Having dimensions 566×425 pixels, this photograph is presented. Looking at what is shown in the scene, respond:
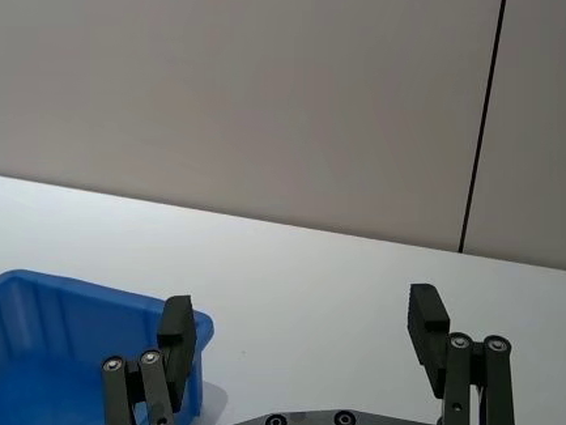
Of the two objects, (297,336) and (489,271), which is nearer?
(297,336)

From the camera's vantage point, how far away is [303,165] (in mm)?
583

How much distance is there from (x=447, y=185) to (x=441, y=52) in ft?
0.454

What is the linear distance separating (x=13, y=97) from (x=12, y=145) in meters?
0.072

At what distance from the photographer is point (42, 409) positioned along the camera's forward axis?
1.219ft

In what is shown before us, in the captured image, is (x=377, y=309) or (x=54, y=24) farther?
(x=54, y=24)

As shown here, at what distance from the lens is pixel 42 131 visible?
0.663 m

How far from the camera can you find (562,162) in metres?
0.497

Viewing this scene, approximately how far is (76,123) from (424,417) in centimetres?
51.8

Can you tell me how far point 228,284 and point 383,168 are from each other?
0.206 meters

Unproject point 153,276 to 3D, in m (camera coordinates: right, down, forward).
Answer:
(-0.129, 0.063, 0.520)

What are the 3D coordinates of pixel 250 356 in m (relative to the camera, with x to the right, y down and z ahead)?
(-0.026, 0.116, 0.427)

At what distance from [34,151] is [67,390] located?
1.323 ft

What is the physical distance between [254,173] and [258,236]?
0.074 m

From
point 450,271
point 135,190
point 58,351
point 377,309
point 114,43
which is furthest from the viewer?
point 135,190

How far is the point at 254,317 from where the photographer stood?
47.1 centimetres

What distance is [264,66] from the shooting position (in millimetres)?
541

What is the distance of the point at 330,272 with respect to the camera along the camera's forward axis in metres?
0.531

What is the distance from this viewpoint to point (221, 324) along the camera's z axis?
0.460 m

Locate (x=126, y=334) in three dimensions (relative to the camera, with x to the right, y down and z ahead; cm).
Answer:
(-11.4, 8.8, 38.2)

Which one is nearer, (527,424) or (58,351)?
(527,424)

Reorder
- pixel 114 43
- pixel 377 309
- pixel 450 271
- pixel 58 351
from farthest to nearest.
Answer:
pixel 114 43, pixel 450 271, pixel 377 309, pixel 58 351

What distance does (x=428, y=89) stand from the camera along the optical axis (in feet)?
1.655
